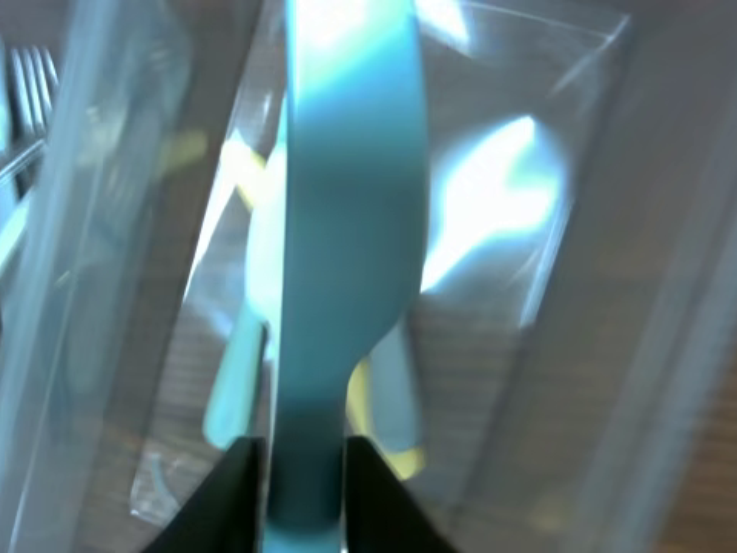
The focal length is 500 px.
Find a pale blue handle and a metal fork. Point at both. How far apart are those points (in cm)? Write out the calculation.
Pale blue handle: pixel (232, 392), depth ≈ 24.9 cm
Metal fork: pixel (34, 74), depth ≈ 25.5 cm
Offset across the image ≈ 19.2 cm
Depth offset = 25.5 − 24.9 = 0.6 cm
Straight-line distance = √(offset across the image² + depth offset²) = √(19.2² + 0.6²) = 19.2 cm
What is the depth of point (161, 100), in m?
0.246
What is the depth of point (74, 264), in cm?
26.1
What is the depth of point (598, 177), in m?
0.214
